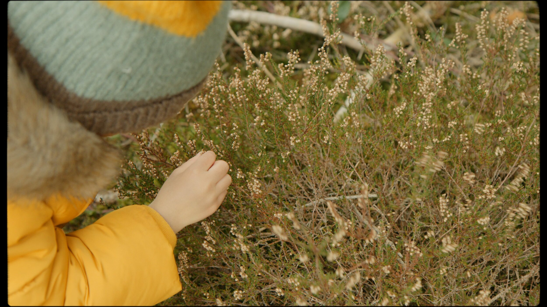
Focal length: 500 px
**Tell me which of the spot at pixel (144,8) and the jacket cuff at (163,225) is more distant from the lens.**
The jacket cuff at (163,225).

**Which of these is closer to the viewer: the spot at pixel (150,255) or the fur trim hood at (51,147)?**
The fur trim hood at (51,147).

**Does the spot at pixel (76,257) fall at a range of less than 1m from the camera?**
Yes.

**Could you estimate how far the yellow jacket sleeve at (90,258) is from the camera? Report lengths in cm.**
54.9cm.

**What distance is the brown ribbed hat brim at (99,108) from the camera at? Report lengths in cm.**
49.1cm.

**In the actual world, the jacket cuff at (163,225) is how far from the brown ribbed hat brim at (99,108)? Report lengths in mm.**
171mm.

